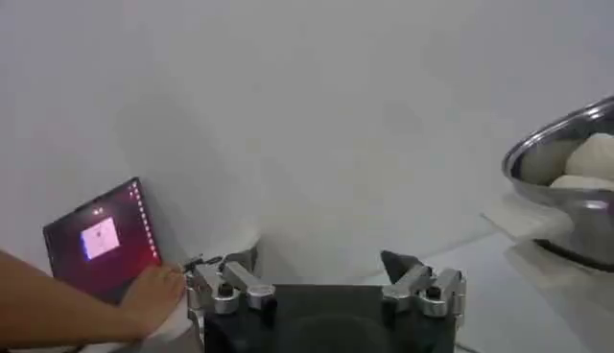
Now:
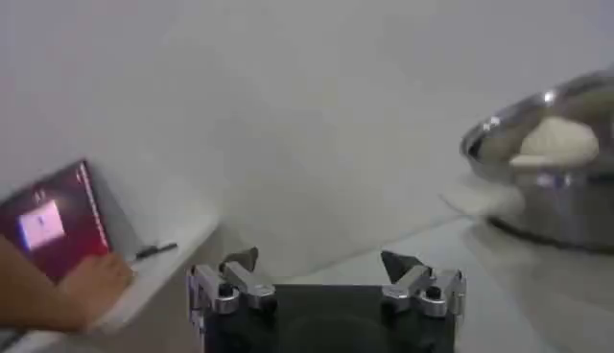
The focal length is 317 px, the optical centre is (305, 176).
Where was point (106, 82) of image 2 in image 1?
[157, 107]
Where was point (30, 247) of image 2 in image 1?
[90, 258]
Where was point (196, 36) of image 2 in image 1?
[238, 62]
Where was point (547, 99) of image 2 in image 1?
[595, 114]
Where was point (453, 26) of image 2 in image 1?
[490, 41]
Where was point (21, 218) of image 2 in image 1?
[83, 232]
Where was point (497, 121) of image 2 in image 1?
[539, 137]
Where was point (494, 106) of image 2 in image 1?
[536, 119]
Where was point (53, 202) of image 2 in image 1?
[110, 218]
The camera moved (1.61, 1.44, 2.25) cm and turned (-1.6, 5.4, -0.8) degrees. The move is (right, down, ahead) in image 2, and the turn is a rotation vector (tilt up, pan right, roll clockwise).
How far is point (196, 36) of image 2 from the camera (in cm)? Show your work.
Match in image 1: (238, 62)
Lens distortion: small
Corrected for the turn = (238, 62) rotated by (1.6, -5.4, 0.8) degrees = (207, 48)
Parallax in y = 48 - 36 = 12 px
Pixels from centre = 48 - 176 = -128 px
Depth = (focal length * move down - pixels from centre * move ahead) / parallax = (317 * 1.44 - (-128) * 2.25) / 12 = (456.48 - (-288)) / 12 = 744.48 / 12 = 62.0 cm
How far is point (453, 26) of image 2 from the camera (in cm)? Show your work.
Match in image 1: (490, 41)
Lens distortion: small
Corrected for the turn = (490, 41) rotated by (1.6, -5.4, 0.8) degrees = (456, 40)
Parallax in y = 40 - 26 = 14 px
Pixels from centre = 40 - 176 = -136 px
Depth = (focal length * move down - pixels from centre * move ahead) / parallax = (317 * 1.44 - (-136) * 2.25) / 14 = (456.48 - (-306)) / 14 = 762.48 / 14 = 54.5 cm
